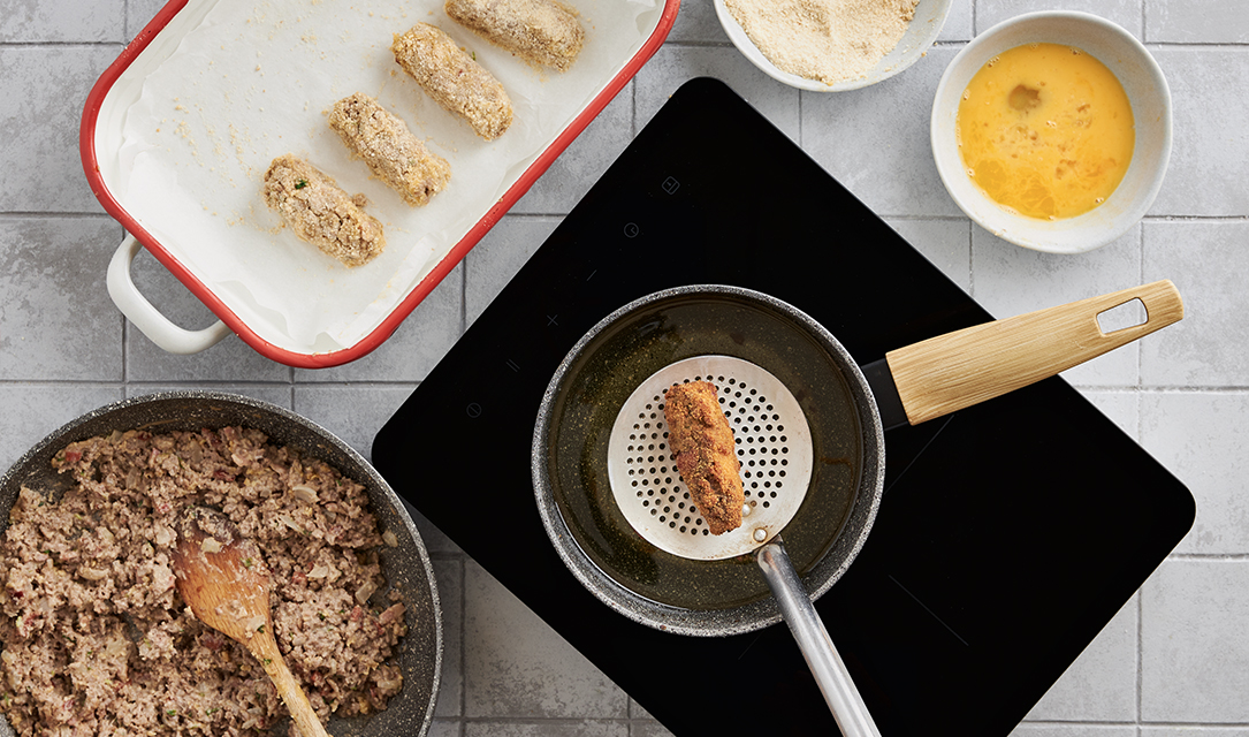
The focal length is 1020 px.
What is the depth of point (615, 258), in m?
0.59
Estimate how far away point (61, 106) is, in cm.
65.9
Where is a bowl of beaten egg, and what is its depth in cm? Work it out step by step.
Pixel: (1052, 131)
Edges: (950, 63), (1157, 194)
Size in pixels = sqrt((1157 - 950)^2 + (194 - 63)^2) = 245 px
Physical size ≈ 15.4 cm
Distance = focal length * physical size / size in pixels = 1020 * 15.4 / 245 = 64.1 cm
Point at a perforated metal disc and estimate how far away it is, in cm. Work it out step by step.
Pixel: (758, 456)
Edges: (617, 501), (805, 416)
Size in pixels = sqrt((805 - 617)^2 + (501 - 416)^2) = 206 px
Physical size ≈ 11.1 cm
Distance = focal length * physical size / size in pixels = 1020 * 11.1 / 206 = 55.0 cm
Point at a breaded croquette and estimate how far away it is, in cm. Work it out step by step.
Pixel: (705, 454)
Edges: (684, 384), (729, 530)
Size in pixels = sqrt((729 - 684)^2 + (530 - 384)^2) = 153 px
Physical size ≈ 7.9 cm
Distance = focal length * physical size / size in pixels = 1020 * 7.9 / 153 = 52.7 cm
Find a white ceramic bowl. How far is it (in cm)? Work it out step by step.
Pixel: (1142, 112)
Edges: (1037, 249), (1087, 14)
Size in pixels = sqrt((1087 - 1037)^2 + (249 - 14)^2) = 240 px
Physical size ≈ 14.9 cm
Distance = focal length * physical size / size in pixels = 1020 * 14.9 / 240 = 63.3 cm
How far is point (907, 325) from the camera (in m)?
0.59
